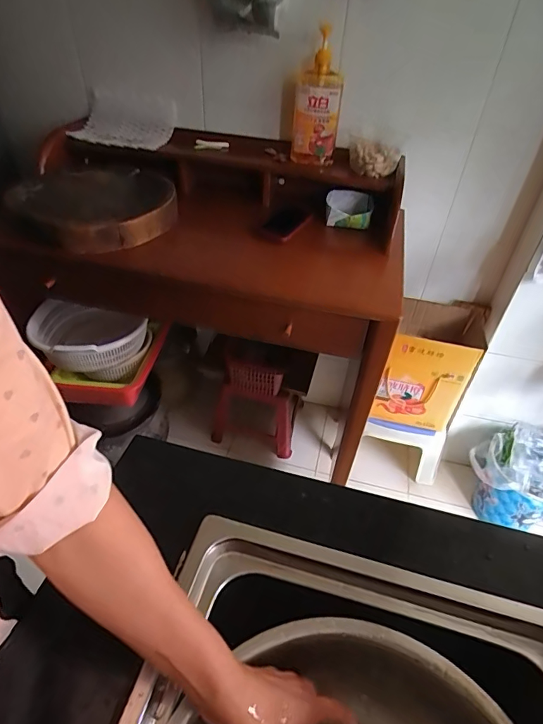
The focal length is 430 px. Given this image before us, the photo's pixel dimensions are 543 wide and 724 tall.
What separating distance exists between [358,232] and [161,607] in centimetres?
88.4

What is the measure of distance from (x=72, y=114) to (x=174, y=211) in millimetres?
441

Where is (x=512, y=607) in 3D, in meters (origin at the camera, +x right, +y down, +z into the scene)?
(0.234, 0.238, 0.428)

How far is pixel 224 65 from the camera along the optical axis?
3.206 feet

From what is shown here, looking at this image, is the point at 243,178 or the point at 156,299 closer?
the point at 156,299

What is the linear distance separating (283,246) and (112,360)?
48.8 centimetres

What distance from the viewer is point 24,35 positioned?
1.043 meters

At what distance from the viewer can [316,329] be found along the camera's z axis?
814mm

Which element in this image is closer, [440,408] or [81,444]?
[81,444]

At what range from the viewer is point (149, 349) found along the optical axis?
114.5 centimetres

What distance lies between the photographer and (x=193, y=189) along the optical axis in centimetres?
105.7

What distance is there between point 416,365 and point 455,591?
31.20 inches

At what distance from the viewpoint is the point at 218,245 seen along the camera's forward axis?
997mm

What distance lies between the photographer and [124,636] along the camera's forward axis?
0.329 meters

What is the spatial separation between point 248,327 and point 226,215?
34.2 centimetres

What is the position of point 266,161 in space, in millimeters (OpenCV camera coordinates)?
(-12, -494, 1054)

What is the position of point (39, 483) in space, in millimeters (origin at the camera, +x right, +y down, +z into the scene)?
(-156, 81, 292)

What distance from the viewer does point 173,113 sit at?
108.4cm

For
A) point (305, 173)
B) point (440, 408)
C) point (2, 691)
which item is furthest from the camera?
point (440, 408)

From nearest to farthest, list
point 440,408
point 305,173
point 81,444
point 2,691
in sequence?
point 81,444 → point 2,691 → point 305,173 → point 440,408

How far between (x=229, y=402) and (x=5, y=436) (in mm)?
1146

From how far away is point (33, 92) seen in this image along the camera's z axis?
1.087 m

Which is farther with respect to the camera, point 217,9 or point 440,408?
point 440,408
